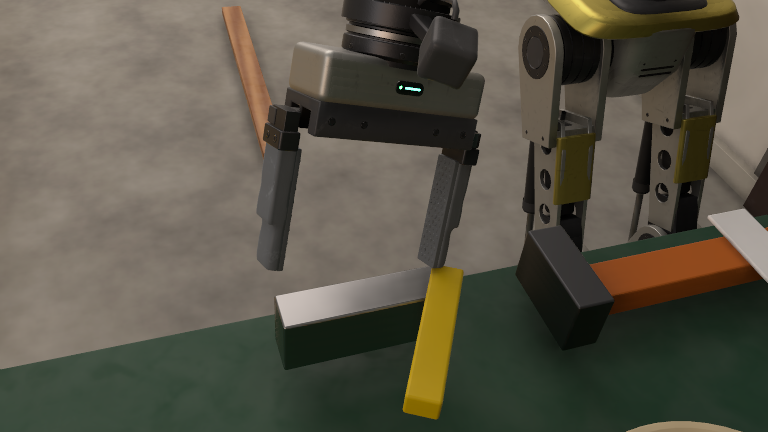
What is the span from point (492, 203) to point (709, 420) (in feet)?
5.23

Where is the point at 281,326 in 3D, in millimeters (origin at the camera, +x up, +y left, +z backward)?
(-72, 67, -480)

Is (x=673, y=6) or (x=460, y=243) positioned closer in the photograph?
(x=673, y=6)

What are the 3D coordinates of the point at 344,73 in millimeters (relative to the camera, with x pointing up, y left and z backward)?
(78, 22, -400)

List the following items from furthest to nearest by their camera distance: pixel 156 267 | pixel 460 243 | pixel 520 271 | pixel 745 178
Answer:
pixel 745 178 > pixel 460 243 > pixel 156 267 > pixel 520 271

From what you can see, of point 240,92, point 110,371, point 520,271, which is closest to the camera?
point 110,371

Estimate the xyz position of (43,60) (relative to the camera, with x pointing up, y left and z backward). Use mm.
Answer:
(523, 1146, -2463)

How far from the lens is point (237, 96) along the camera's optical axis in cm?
240.4

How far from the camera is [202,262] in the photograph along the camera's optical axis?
1857 millimetres

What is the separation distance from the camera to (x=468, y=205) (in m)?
2.10

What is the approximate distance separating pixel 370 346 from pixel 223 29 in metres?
2.40

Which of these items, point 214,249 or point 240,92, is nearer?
point 214,249

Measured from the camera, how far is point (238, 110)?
2.35 meters

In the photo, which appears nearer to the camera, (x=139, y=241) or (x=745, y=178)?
(x=139, y=241)

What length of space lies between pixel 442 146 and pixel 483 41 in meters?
2.46

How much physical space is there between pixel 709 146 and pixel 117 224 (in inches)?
56.58

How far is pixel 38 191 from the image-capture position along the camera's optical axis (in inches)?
78.59

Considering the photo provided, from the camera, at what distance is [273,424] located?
50.5 cm

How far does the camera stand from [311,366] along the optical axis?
0.54 metres

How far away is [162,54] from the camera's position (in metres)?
2.55

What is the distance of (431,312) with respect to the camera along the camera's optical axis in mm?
469

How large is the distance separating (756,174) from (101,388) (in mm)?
2141

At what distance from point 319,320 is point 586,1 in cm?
79.0
